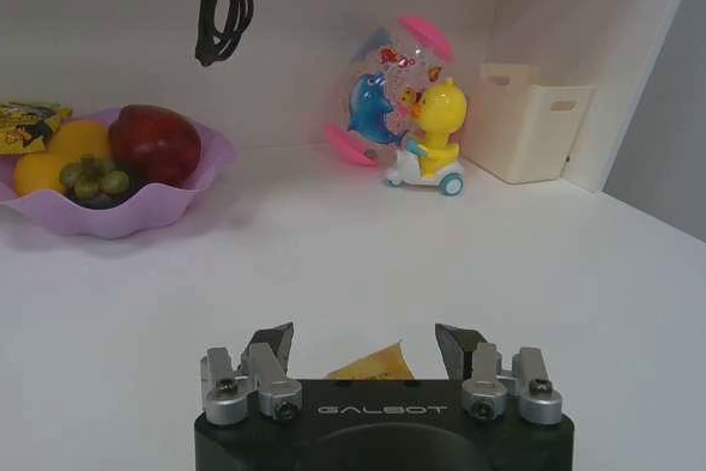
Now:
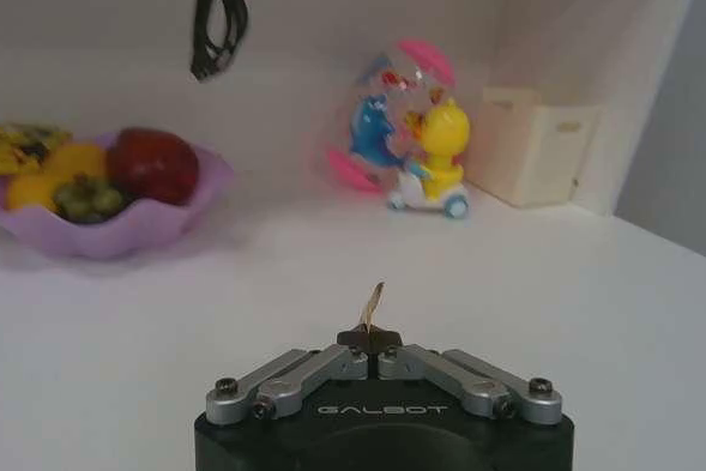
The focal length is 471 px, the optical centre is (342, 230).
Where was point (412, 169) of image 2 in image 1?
[410, 147]
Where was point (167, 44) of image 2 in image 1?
[165, 20]
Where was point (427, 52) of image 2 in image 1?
[426, 29]
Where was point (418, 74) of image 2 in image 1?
[417, 52]
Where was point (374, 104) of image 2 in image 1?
[372, 82]
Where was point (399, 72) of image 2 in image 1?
[398, 50]
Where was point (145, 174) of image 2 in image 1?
[149, 153]
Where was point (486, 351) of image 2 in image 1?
[478, 328]
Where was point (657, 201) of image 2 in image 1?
[646, 177]
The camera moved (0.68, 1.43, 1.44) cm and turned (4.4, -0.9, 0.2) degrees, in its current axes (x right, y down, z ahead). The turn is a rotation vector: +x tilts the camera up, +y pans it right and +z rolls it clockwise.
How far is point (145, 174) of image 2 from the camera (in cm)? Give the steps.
Match in image 1: (149, 153)
Lens distortion: small
Without the rotation = (149, 153) rotated by (-4.4, 0.9, -0.2) degrees = (159, 191)
Disparity in y = 191 - 174 = 17 px
Pixels from centre = 191 - 230 = -39 px
Depth = (focal length * move down - pixels from centre * move ahead) / disparity = (471 * 1.43 - (-39) * 1.44) / 17 = (673.53 - (-56.16)) / 17 = 729.69 / 17 = 42.9 cm
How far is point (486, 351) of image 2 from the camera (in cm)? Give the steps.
Match in image 1: (478, 328)
Lens distortion: small
Without the rotation = (478, 328) rotated by (-4.4, 0.9, -0.2) degrees = (489, 366)
Disparity in y = 366 - 351 = 15 px
Pixels from centre = 366 - 230 = 136 px
Depth = (focal length * move down - pixels from centre * move ahead) / disparity = (471 * 1.43 - 136 * 1.44) / 15 = (673.53 - 195.84) / 15 = 477.69 / 15 = 31.8 cm
